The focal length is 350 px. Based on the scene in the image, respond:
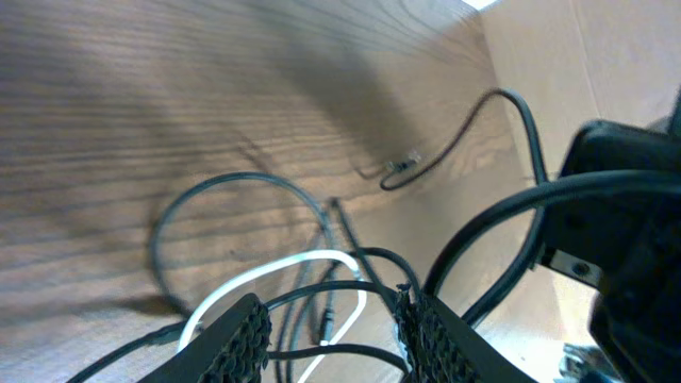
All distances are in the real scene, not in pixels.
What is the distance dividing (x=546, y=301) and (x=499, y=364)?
81.8 cm

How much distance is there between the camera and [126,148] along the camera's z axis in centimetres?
20.8

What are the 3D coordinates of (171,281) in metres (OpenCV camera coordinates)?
(-0.106, 0.055, 0.212)

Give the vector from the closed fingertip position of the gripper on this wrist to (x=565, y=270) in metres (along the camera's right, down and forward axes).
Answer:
(0.088, -0.003, 0.039)

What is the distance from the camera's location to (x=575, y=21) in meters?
0.693

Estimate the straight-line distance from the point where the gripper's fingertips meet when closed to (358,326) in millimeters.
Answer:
241

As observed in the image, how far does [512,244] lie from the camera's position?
0.658 metres

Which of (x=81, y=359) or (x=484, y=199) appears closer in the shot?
(x=81, y=359)

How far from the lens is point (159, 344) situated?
0.199 meters

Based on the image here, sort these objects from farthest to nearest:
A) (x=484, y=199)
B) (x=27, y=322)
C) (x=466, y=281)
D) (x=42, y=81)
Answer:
1. (x=484, y=199)
2. (x=466, y=281)
3. (x=42, y=81)
4. (x=27, y=322)

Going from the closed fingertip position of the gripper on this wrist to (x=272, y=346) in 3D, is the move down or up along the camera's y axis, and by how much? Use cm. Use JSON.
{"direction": "down", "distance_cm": 7.9}

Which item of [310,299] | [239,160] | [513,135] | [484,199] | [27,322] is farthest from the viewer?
[513,135]

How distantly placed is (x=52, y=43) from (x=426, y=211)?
0.391 meters

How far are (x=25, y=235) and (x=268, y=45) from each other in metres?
0.229

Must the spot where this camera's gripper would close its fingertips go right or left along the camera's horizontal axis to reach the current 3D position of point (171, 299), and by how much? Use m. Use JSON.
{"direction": "left", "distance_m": 0.104}

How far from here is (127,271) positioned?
0.195 m

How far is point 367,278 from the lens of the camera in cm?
33.9

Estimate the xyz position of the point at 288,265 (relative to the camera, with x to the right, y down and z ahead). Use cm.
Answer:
(-4.4, 5.8, 27.7)

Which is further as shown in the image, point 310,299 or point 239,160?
point 310,299

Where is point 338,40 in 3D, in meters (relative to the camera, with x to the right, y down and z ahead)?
(-0.005, -0.172, 0.391)

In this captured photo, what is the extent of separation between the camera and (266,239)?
267 mm

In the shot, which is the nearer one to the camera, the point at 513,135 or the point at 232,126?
the point at 232,126

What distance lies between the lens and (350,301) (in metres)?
0.318

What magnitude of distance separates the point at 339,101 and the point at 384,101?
0.285 feet

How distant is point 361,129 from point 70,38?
259 mm

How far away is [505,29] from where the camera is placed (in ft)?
2.539
